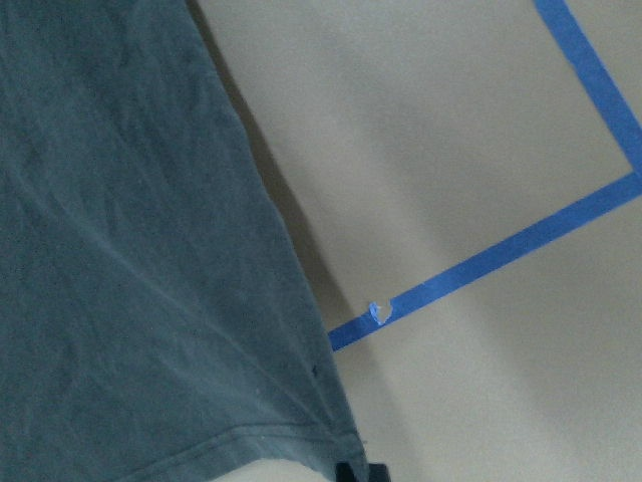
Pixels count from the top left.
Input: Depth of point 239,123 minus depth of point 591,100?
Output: 3.5 cm
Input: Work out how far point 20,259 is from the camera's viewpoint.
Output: 25.2 cm
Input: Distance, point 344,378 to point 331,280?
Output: 4.8 cm
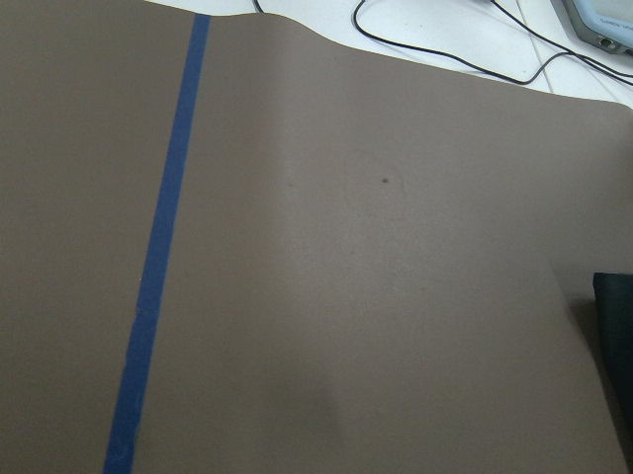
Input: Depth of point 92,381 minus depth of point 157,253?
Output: -3.4 cm
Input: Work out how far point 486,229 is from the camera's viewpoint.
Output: 28.0 cm
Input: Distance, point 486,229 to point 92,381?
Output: 22.4 cm
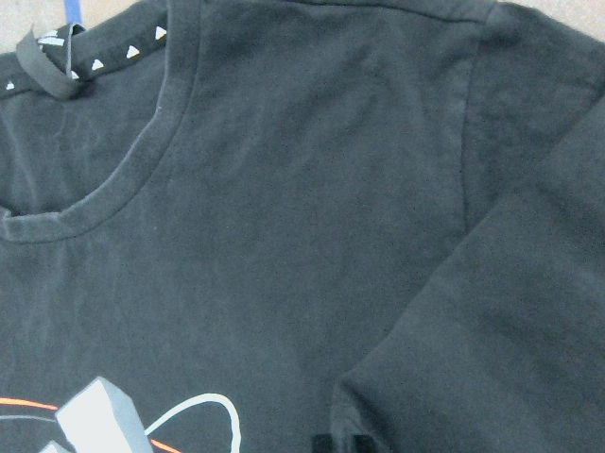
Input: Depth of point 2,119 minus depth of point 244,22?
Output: 4.8 cm
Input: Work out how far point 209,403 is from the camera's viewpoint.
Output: 21.0 cm
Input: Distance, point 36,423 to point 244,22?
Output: 24.1 cm
